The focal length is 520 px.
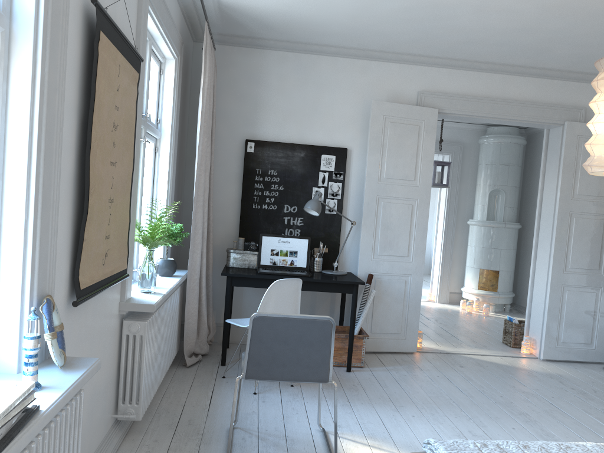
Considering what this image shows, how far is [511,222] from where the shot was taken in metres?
7.71

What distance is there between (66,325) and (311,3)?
2.93m

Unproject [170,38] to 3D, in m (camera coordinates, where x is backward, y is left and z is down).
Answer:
(-3.53, 0.89, -1.33)

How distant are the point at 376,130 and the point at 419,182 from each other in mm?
651

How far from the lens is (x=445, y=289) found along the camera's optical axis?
820cm

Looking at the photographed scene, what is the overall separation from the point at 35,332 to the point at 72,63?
0.95 meters

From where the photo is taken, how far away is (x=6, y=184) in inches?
60.9

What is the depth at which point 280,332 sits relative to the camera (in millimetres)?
2577

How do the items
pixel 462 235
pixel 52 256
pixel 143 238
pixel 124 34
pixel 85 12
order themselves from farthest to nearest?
1. pixel 462 235
2. pixel 143 238
3. pixel 124 34
4. pixel 85 12
5. pixel 52 256

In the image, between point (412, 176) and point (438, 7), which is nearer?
point (438, 7)

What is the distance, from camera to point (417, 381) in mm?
4202

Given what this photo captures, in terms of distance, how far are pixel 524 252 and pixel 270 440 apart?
6294mm

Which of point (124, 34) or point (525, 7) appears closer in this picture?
point (124, 34)

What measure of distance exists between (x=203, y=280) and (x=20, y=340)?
2.60 meters

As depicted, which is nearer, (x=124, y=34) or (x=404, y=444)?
(x=124, y=34)

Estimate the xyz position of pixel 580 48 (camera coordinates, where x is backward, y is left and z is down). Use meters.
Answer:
(-4.35, -2.32, -1.56)

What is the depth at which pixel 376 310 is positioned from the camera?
4.91 m

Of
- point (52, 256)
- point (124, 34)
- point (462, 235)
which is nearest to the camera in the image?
point (52, 256)

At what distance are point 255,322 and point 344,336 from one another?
6.54 ft

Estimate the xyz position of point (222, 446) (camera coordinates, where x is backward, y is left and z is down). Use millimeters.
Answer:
(-2836, 430, 1139)

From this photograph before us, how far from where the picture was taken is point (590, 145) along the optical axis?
2.45 metres

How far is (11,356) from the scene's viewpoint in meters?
1.58

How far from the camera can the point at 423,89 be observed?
497 centimetres
